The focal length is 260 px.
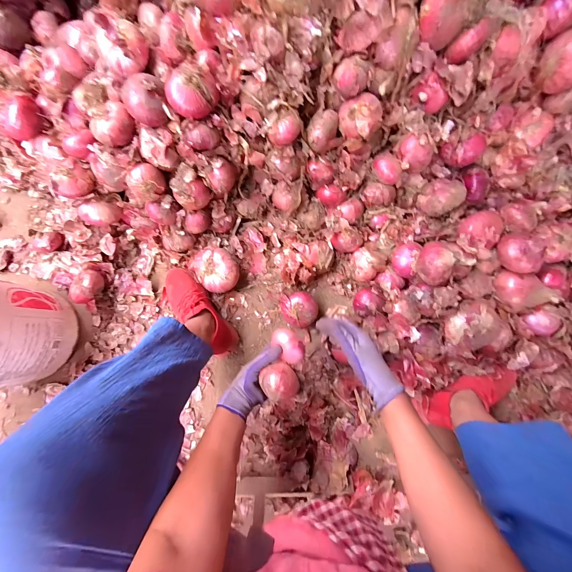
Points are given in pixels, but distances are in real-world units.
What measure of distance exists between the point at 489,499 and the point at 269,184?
69.8cm

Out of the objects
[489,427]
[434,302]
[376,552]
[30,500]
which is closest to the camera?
[30,500]

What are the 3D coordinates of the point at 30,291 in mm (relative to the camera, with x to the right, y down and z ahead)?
(-572, 13, 585)

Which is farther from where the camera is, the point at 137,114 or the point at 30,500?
the point at 137,114

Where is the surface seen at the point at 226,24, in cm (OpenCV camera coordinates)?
(-11.0, -48.1, 48.1)

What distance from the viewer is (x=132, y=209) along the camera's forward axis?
605 millimetres

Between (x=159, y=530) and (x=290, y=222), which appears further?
(x=290, y=222)

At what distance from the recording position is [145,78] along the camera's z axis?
17.85 inches

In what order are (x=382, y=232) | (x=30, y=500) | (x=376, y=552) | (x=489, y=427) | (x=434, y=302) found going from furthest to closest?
(x=382, y=232), (x=434, y=302), (x=489, y=427), (x=376, y=552), (x=30, y=500)

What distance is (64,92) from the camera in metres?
0.56

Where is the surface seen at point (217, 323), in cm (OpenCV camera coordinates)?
(-15.4, 8.4, 58.8)

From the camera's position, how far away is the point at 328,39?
19.31 inches

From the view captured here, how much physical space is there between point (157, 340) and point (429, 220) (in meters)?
0.62

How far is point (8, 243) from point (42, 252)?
0.12 m

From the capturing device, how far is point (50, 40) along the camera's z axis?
62.3 centimetres

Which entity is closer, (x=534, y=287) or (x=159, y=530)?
(x=159, y=530)

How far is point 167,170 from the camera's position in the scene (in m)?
0.54

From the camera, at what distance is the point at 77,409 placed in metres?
0.28

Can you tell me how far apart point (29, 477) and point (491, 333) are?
2.420 feet

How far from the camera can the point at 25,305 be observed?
0.54 metres

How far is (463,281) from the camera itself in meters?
0.58

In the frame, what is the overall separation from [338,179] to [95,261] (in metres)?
0.62

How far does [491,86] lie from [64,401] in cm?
89.3
